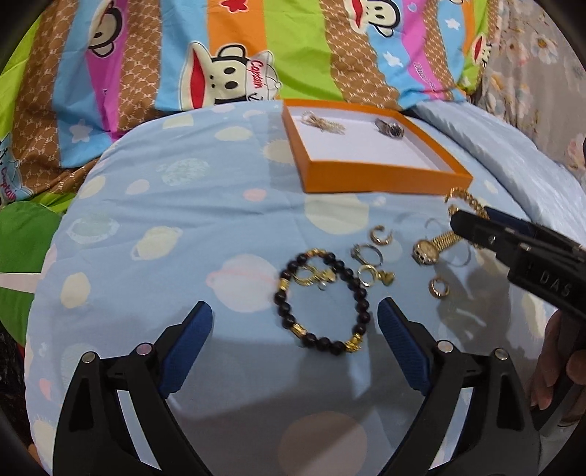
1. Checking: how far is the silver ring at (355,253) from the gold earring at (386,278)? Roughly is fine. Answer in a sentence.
The direct distance between the silver ring at (355,253) and the gold earring at (386,278) works out to 3 cm.
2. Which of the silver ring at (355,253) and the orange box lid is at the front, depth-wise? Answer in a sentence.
Between the orange box lid and the silver ring at (355,253), the nearer to the camera turns out to be the silver ring.
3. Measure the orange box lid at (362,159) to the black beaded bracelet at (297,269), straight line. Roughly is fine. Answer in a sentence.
The actual distance between the orange box lid at (362,159) and the black beaded bracelet at (297,269) is close to 17 cm.
